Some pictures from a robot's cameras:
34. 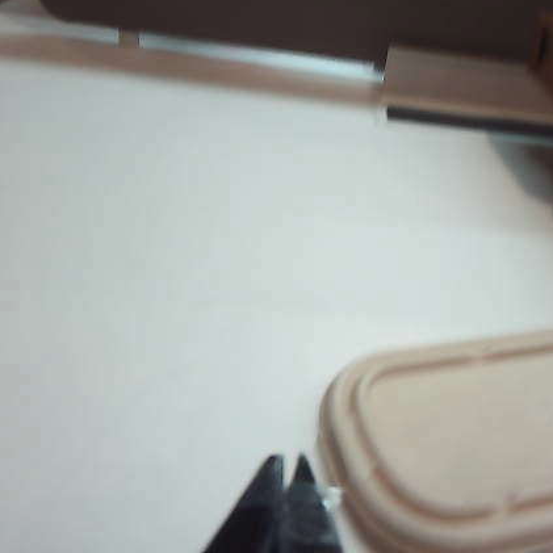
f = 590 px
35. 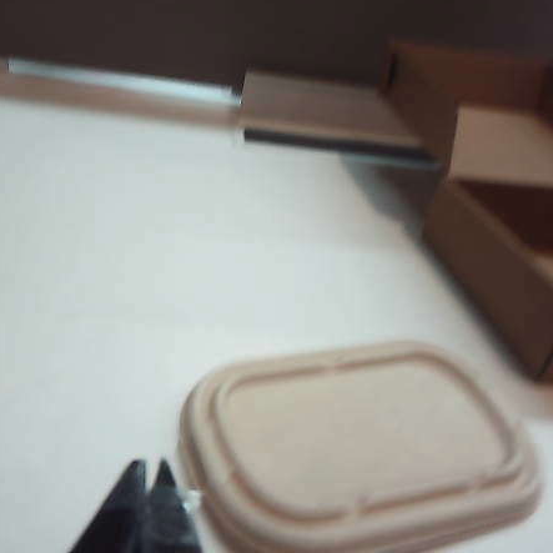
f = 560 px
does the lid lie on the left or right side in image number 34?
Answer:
right
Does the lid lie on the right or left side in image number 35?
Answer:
right
